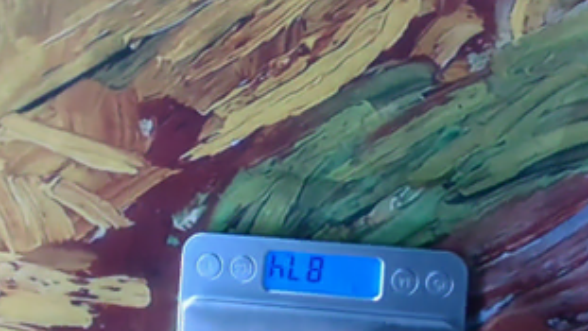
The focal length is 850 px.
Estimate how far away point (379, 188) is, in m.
0.305
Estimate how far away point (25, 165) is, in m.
0.317
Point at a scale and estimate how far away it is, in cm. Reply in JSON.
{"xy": [292, 305], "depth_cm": 30.1}
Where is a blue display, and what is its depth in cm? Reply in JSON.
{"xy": [314, 275], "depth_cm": 30.1}
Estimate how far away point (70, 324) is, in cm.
31.5
